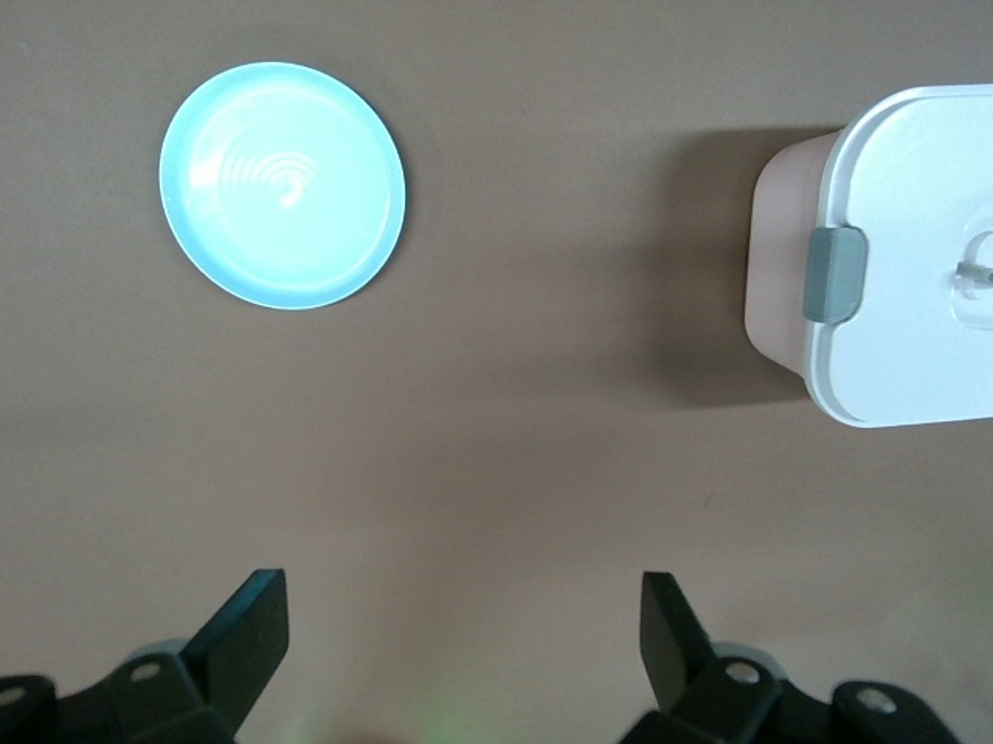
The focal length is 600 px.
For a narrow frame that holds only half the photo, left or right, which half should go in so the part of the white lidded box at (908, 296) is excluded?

left

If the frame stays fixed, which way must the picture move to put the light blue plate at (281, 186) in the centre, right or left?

right

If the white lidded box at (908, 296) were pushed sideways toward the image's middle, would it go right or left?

left

